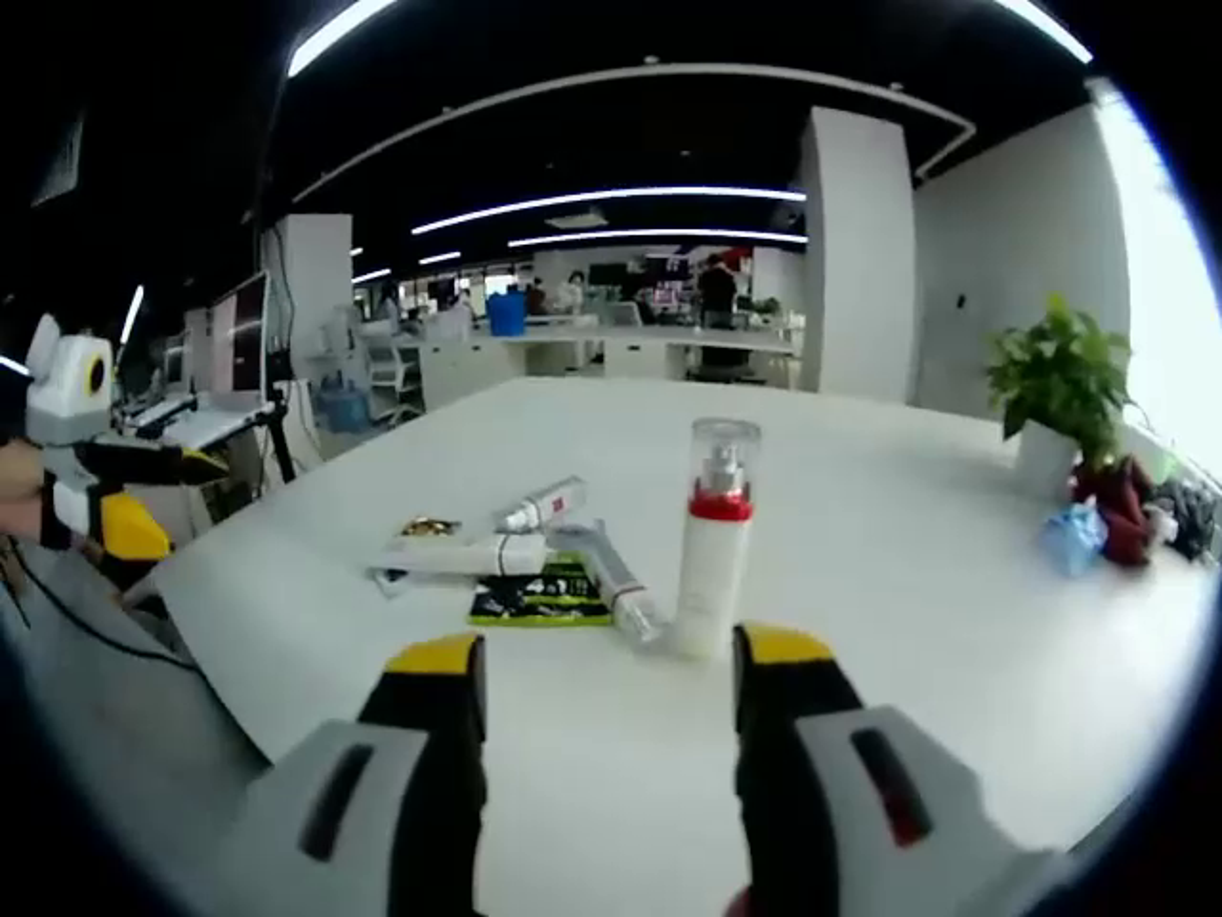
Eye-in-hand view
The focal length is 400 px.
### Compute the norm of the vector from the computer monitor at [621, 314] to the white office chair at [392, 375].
Roughly 2196 mm

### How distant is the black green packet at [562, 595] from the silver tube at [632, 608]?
Roughly 72 mm

